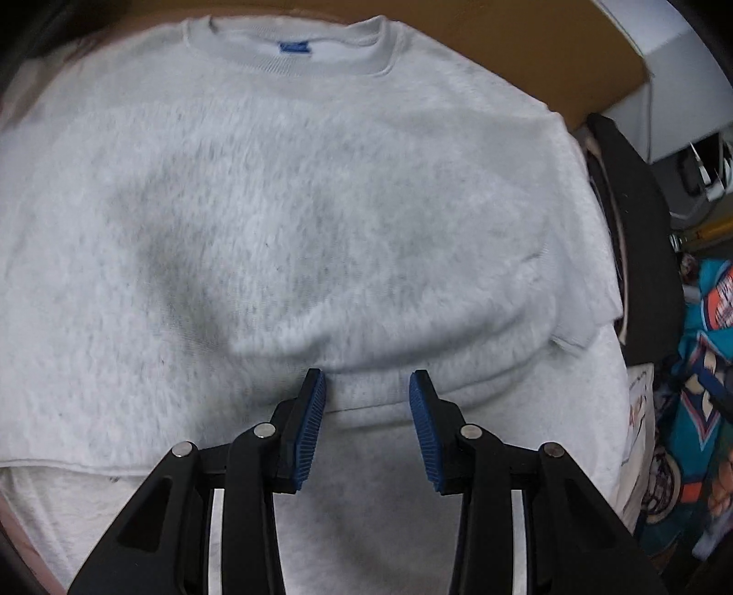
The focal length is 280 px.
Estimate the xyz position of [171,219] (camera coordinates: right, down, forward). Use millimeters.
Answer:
(-84, -39, 101)

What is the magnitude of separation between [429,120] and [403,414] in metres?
0.198

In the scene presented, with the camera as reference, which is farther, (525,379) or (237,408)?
(525,379)

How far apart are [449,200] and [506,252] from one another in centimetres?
4.8

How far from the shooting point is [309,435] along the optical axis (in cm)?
8.4

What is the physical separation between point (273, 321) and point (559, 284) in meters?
0.180

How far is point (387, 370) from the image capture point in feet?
0.425

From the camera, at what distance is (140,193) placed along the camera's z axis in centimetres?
9.7

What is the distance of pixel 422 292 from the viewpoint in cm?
13.5

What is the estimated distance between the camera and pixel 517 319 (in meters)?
0.149

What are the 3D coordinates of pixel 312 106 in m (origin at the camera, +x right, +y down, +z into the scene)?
(-0.030, -0.123, 0.141)

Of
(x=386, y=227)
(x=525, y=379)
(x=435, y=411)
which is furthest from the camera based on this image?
(x=525, y=379)

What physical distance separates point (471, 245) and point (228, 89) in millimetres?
182

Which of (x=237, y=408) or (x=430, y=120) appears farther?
(x=430, y=120)

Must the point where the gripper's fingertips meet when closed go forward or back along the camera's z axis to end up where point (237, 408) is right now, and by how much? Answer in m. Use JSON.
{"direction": "back", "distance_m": 0.028}

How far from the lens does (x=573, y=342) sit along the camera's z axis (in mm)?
163

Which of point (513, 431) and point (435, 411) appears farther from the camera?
point (513, 431)

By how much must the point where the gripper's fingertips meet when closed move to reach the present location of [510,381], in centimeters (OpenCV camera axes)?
(9.1, 1.0, 2.3)

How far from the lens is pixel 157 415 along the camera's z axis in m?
0.085

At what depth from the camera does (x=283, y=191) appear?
122 millimetres

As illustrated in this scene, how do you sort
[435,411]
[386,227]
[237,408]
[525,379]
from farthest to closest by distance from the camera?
1. [525,379]
2. [386,227]
3. [237,408]
4. [435,411]

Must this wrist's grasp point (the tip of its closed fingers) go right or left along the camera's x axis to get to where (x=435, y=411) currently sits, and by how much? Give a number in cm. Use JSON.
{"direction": "right", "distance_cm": 2.3}

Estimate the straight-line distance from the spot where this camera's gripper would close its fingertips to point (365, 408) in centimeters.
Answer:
1.3

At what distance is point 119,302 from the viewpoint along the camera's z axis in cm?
8.6

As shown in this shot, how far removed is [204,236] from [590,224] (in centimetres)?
34.3

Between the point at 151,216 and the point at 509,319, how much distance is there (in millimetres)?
189

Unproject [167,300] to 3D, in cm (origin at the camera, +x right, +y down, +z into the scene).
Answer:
(-7.8, -0.3, 9.6)
